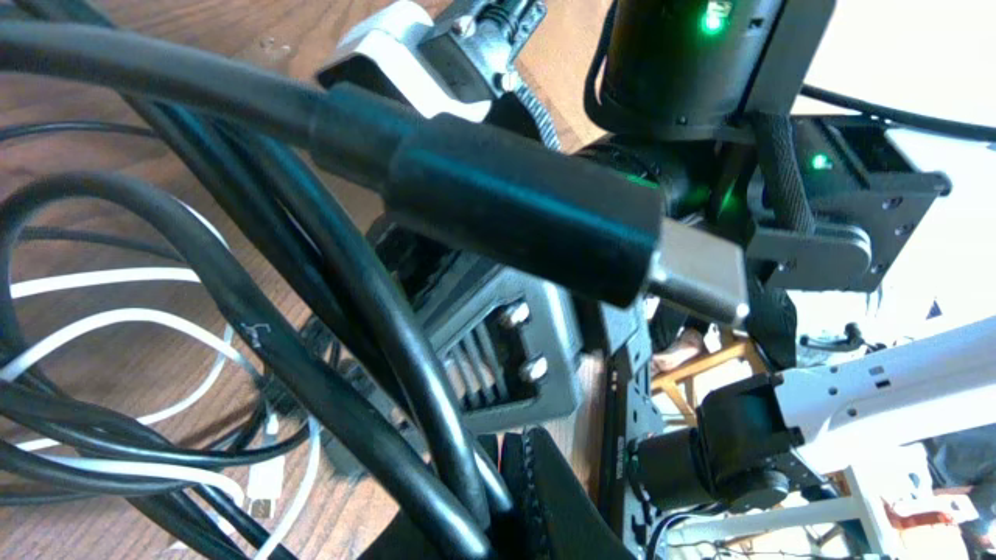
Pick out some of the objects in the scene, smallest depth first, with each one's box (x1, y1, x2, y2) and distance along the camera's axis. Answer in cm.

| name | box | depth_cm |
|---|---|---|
| black cable | [246, 137, 489, 527] | 7.4 |
| black cable | [0, 490, 96, 507] | 17.8 |
| white cable | [11, 268, 235, 451] | 20.3 |
| white cable | [0, 308, 260, 383] | 20.8 |
| black cable | [19, 226, 184, 263] | 20.8 |
| black cable | [0, 121, 159, 143] | 22.0 |

